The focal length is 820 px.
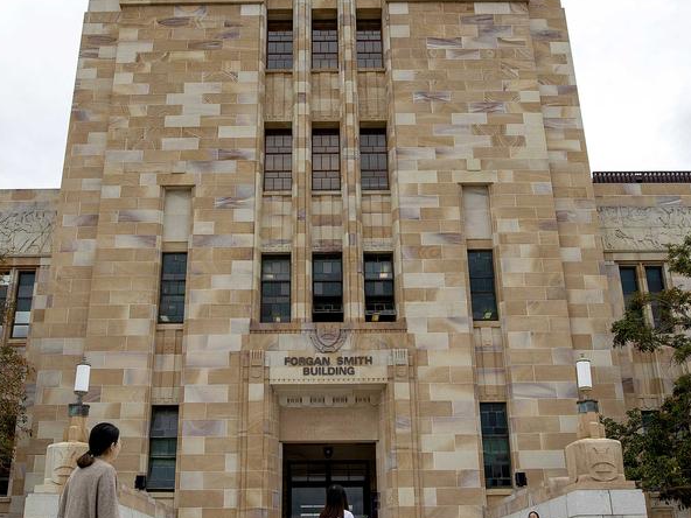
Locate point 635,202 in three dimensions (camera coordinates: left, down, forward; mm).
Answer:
(-10125, -1999, 28741)

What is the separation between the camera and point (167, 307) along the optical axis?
82.6ft

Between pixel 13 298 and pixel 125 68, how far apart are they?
8.75m

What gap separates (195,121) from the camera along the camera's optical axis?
2718cm

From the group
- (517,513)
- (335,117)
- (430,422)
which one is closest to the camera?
(517,513)

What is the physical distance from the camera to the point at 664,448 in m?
21.6

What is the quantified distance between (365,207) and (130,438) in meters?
10.2

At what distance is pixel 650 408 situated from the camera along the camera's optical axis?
2611cm

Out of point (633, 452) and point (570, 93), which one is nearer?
point (633, 452)

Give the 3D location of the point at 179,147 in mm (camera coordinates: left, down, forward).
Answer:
(5520, -3710, 26830)

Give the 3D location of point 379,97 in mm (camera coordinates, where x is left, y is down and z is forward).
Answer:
(-1185, -5621, 28203)

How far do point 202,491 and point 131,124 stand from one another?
1233 centimetres

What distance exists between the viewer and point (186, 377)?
77.9ft

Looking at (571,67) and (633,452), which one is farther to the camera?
(571,67)

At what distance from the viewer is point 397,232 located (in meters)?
25.8

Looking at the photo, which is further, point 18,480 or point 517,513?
point 18,480

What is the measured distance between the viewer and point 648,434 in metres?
22.1

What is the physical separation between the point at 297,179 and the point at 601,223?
1065 centimetres

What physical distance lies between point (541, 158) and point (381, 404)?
32.0 ft

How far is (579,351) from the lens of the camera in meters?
25.1

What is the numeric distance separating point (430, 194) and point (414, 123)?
2.64 metres

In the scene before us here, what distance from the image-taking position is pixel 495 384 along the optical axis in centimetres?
2426

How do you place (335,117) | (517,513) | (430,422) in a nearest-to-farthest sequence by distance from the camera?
(517,513) → (430,422) → (335,117)
